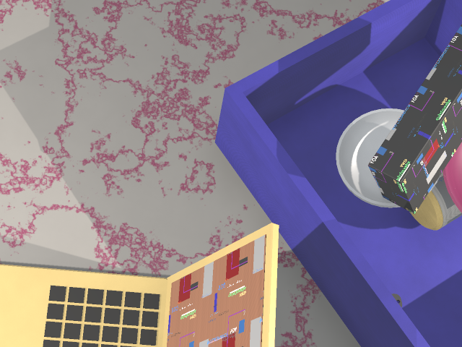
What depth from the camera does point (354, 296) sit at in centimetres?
113.3

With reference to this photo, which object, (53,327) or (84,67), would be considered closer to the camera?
(53,327)

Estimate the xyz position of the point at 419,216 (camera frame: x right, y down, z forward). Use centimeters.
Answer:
(20.2, 4.6, 123.5)

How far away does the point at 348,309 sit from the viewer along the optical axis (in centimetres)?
116.5

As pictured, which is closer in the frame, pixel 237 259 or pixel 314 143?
pixel 237 259

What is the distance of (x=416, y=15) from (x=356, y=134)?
164 mm

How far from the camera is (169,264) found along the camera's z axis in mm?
1204

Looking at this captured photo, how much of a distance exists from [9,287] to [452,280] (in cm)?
46.2

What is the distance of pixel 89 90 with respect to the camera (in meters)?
1.284

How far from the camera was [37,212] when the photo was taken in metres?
1.215

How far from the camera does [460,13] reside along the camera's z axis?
1266 mm

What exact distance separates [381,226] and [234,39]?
27.8 cm

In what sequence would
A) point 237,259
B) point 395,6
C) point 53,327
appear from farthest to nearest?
point 395,6 > point 53,327 > point 237,259

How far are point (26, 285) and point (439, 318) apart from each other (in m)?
0.429

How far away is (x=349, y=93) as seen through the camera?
4.303ft

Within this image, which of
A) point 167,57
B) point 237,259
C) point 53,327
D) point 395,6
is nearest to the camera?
point 237,259

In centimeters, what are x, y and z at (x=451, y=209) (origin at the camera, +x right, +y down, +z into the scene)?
(23.0, 3.7, 120.2)

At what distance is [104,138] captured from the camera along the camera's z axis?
1260mm

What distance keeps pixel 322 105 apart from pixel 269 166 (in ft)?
0.554

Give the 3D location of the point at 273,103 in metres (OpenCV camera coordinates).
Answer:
(0.045, -0.075, 1.241)

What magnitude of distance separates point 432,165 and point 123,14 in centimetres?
41.9

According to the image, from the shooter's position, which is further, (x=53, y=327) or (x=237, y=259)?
(x=53, y=327)

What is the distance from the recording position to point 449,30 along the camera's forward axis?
1.301 meters
